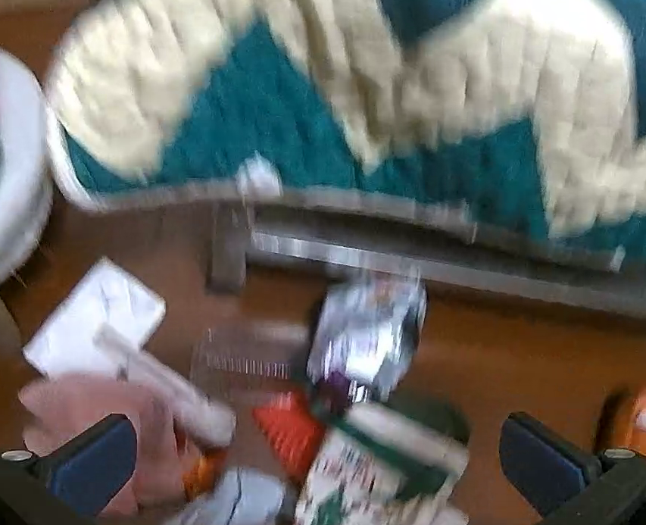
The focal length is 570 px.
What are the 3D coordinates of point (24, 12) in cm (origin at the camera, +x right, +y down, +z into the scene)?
(-41.8, -35.6, 66.1)

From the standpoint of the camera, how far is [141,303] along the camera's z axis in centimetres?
52.5

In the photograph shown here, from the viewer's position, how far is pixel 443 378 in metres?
0.553

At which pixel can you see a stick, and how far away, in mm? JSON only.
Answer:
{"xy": [165, 378], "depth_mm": 482}

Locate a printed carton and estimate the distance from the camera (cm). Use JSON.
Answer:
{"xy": [371, 492], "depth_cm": 44.0}

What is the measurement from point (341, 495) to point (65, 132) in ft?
1.133

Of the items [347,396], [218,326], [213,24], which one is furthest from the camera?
[218,326]

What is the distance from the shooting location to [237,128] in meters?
0.303

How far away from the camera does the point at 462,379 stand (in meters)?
0.556

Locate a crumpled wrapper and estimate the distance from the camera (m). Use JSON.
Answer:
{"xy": [367, 332], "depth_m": 0.453}

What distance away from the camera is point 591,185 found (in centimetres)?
31.1

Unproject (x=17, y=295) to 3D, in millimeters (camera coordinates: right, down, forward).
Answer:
(-303, 30, 504)

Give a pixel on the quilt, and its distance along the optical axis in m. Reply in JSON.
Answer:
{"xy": [477, 45], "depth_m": 0.241}

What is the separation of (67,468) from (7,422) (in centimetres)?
44.3

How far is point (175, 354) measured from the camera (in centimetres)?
51.3

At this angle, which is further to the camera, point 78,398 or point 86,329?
point 86,329

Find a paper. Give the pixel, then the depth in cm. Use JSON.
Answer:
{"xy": [97, 321], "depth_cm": 51.0}

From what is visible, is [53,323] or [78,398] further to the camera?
[53,323]

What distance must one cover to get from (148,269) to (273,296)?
0.128 metres

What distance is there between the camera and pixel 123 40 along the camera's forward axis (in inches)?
9.48

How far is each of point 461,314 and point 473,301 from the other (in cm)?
2.2

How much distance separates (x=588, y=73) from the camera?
24.4 cm
